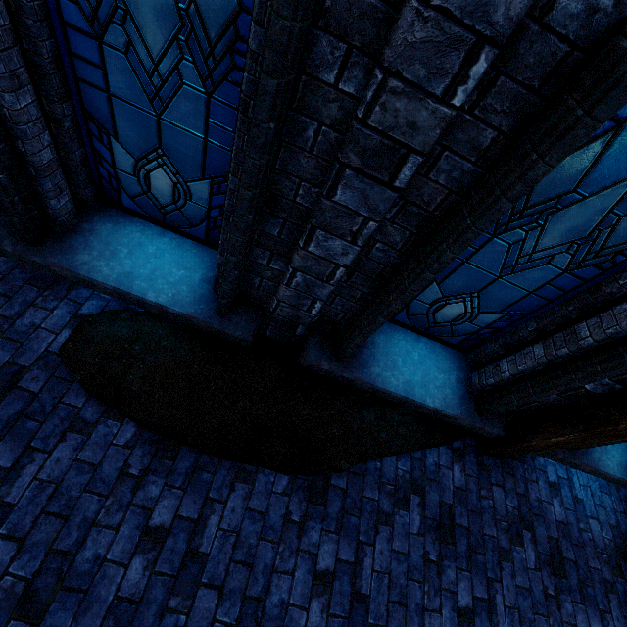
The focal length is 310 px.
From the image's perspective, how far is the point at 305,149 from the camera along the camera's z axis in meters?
1.84

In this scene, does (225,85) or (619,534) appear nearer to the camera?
(225,85)

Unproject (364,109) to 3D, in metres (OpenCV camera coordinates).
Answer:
(0.25, -1.01, 1.55)

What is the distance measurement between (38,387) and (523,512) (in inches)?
211

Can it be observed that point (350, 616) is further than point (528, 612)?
No

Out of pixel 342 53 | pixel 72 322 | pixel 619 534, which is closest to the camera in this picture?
pixel 342 53

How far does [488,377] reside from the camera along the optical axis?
3.35m

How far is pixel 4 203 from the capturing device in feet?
7.82

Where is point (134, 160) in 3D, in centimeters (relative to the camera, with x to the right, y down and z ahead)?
(-150, -129, 263)

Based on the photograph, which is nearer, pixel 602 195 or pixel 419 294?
pixel 602 195

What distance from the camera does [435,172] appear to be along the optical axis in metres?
1.78

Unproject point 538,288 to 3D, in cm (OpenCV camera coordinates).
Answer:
(198, -22, 277)

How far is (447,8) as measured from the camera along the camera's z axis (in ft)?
3.98

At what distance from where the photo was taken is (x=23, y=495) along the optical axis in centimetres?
240

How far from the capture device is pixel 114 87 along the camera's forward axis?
7.20 ft

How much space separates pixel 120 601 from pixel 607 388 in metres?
4.43

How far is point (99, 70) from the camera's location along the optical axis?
2.12m

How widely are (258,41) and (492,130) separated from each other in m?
1.20

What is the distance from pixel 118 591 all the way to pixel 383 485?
2443 mm

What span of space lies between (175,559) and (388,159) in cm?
329

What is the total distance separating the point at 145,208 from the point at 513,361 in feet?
12.9

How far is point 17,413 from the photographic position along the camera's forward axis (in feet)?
8.62

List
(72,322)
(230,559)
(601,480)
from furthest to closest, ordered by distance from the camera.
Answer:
(601,480) → (72,322) → (230,559)
